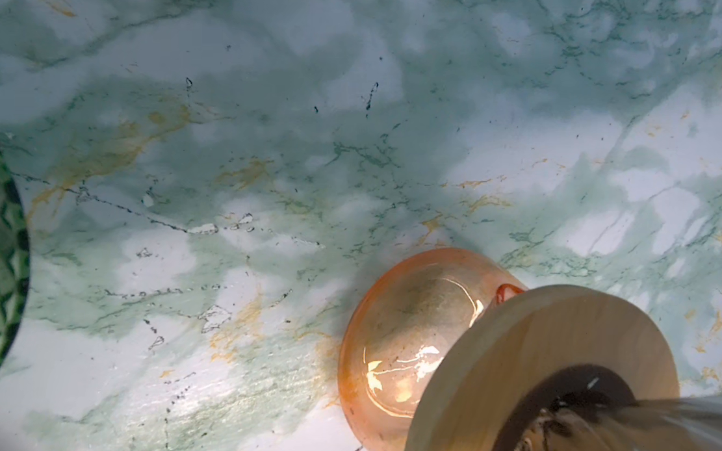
Range to point (56, 145), in centimetres? Tell me briefly.
Answer:
That's 16.3 centimeters.
Estimate the depth separation of point (624, 10) relative to point (265, 205). Give it in centimetres. Tell me briefly.
Answer:
I'd say 5.0 centimeters.
Measure the straight-line distance from point (166, 120) to point (425, 60). Give it in centimetres. Tell me briefly.
Answer:
Approximately 11.4 centimeters.
Any idea how far point (149, 307) is from point (698, 82), in centimetres? Tell me briefly.
Answer:
They're about 32.0 centimeters apart.
